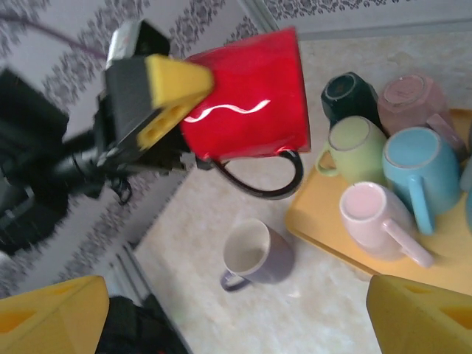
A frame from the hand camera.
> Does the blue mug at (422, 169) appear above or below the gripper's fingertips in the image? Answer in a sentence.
The blue mug at (422, 169) appears above the gripper's fingertips in the image.
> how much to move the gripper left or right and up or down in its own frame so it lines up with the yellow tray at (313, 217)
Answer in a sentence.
The sideways and vertical offset from the gripper's axis to the yellow tray at (313, 217) is 129 millimeters right and 191 millimeters down.
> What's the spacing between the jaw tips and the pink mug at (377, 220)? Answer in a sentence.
The gap from the gripper tips to the pink mug at (377, 220) is around 272 millimeters.
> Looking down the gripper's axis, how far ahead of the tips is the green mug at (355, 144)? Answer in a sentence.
The approach depth from the fingertips to the green mug at (355, 144) is about 289 millimeters.
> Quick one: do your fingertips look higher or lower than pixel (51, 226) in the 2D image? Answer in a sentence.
The fingertips are lower in the 2D image.
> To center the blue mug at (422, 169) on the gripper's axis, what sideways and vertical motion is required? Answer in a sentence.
The in-plane displacement from the gripper axis to the blue mug at (422, 169) amounts to 202 millimeters right and 53 millimeters down.
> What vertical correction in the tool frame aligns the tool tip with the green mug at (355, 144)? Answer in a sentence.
The gripper's vertical error to the green mug at (355, 144), expressed in its own frame, is 49 millimeters down.
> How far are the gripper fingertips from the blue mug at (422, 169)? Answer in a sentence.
From the fingertips, the distance to the blue mug at (422, 169) comes to 301 millimeters.
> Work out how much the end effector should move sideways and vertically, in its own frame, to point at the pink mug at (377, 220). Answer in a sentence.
To center the pink mug at (377, 220) on the tool axis, the gripper moves 156 millimeters right and 106 millimeters down.
